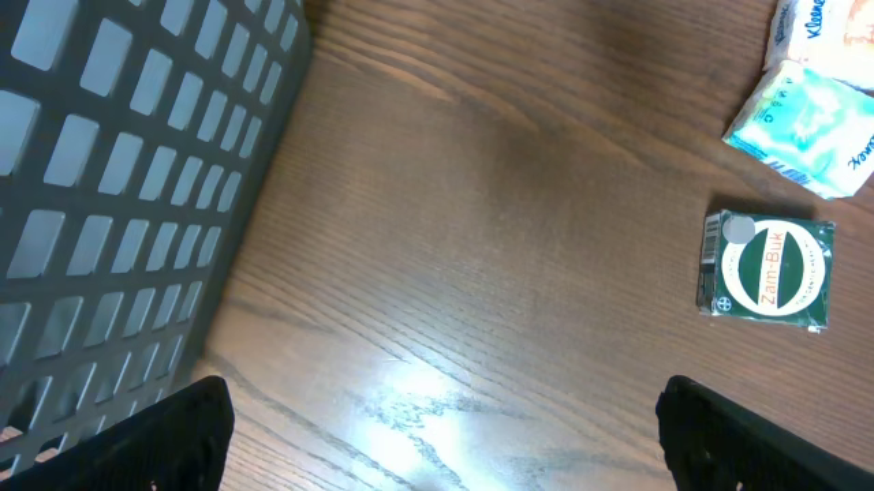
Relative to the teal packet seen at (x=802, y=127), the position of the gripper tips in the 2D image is lower.
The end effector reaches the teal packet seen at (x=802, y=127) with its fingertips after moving 0.21 m to the right, 0.02 m up and 0.19 m forward.
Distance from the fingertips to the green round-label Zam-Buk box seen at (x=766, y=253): 0.25 m.
